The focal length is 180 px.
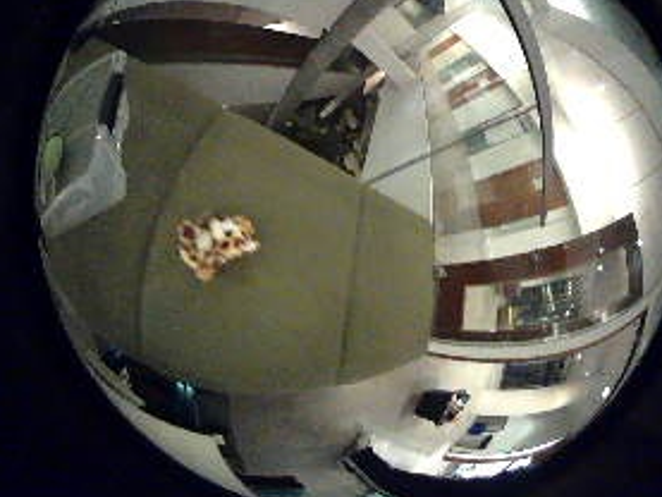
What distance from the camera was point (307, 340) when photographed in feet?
1.654

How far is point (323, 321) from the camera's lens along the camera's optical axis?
53.8 cm

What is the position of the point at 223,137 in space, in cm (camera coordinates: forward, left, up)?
(39.0, 30.8, 27.2)

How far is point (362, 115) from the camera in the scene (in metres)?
4.351

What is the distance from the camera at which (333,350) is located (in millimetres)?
548

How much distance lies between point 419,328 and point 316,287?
588mm

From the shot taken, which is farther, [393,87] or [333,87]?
[333,87]

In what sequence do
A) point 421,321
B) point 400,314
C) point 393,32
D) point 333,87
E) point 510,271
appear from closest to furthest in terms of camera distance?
point 400,314, point 421,321, point 510,271, point 393,32, point 333,87

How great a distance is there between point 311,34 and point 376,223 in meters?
5.075

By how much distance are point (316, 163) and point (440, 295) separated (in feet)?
5.905

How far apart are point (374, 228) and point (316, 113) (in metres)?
5.859

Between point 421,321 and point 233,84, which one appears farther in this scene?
point 233,84

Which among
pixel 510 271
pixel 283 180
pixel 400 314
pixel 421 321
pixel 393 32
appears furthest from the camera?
pixel 393 32

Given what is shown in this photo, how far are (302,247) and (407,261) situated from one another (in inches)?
19.54

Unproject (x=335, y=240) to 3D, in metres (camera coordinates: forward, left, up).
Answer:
(0.577, -0.015, 0.025)

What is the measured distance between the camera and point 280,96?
3920 mm

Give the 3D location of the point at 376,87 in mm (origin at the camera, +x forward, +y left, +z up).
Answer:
(3916, -1285, 4891)

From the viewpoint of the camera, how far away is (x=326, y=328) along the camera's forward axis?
1.769 feet

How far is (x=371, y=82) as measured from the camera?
12.714 feet

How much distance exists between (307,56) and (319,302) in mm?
5339

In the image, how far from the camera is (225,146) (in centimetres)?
39.7

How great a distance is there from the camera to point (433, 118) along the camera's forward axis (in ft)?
7.260

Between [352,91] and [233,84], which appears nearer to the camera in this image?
[233,84]
